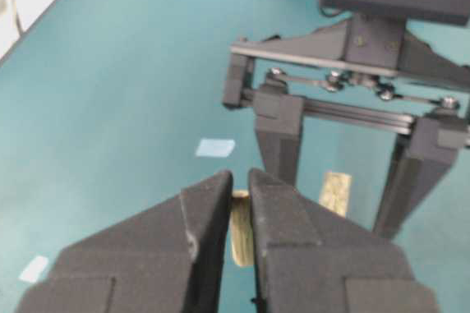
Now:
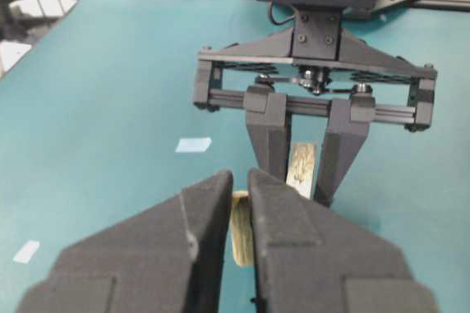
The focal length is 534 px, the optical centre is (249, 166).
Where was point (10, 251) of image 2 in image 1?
[15, 268]
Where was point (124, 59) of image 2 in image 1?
[144, 34]
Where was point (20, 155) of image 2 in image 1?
[30, 149]
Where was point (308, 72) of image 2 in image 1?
moved
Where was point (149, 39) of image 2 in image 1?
[172, 11]
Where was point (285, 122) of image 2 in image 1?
moved
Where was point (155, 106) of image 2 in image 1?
[176, 97]
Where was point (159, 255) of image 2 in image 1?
on the gripper
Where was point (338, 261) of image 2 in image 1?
on the gripper
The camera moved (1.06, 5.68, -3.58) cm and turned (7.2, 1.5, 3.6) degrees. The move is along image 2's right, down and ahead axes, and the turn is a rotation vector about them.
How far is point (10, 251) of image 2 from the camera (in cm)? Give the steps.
In image 1: (15, 268)
Lens distortion: small
With the camera's turn undone = (15, 268) rotated by (-7.2, -1.5, -3.6) degrees = (-1, 357)
Shift in y = 357 - 251 = 106 px
Pixels from centre = 357 - 166 = 191 px
Depth = (focal length * move down - pixels from centre * move ahead) / shift = (534 * 5.68 - 191 * (-3.58)) / 106 = (3033.12 - (-683.78)) / 106 = 3716.9 / 106 = 35.1 cm
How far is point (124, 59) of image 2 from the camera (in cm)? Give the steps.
In image 1: (144, 34)
Lens distortion: small
With the camera's turn undone = (144, 34) rotated by (-7.2, -1.5, -3.6) degrees = (126, 110)
Shift in y = 110 - 59 = 51 px
Pixels from centre = 110 - 166 = -56 px
Depth = (focal length * move down - pixels from centre * move ahead) / shift = (534 * 5.68 - (-56) * (-3.58)) / 51 = (3033.12 - 200.48) / 51 = 2832.64 / 51 = 55.5 cm
